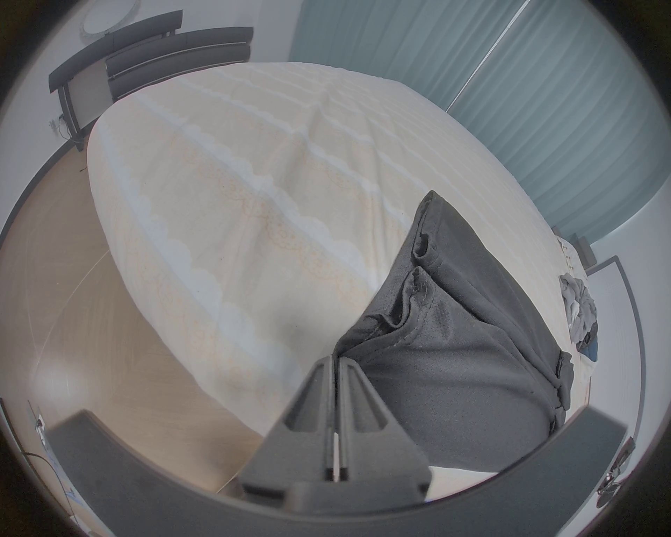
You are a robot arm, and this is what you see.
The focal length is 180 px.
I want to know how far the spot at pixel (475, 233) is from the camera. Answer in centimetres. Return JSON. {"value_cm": 15.8}
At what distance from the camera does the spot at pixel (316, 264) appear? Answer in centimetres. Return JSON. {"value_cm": 11.3}
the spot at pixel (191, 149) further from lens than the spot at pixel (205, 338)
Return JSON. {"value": true}
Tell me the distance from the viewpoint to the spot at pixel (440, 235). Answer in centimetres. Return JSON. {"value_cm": 14.6}
